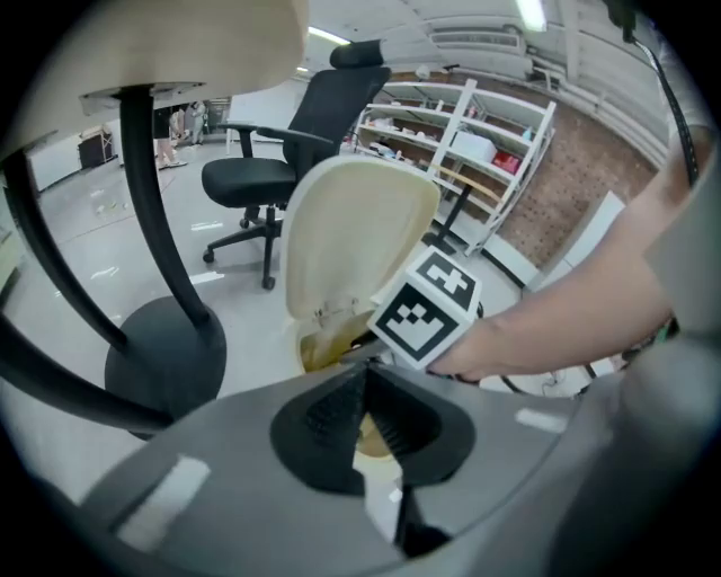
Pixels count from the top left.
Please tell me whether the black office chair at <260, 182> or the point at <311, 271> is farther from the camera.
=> black office chair at <260, 182>
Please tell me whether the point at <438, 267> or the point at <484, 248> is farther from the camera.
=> point at <484, 248>
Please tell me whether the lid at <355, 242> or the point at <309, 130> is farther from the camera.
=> point at <309, 130>
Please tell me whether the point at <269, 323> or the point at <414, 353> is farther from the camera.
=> point at <269, 323>
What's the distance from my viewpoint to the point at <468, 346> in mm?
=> 144
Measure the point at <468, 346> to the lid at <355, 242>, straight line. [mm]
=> 155
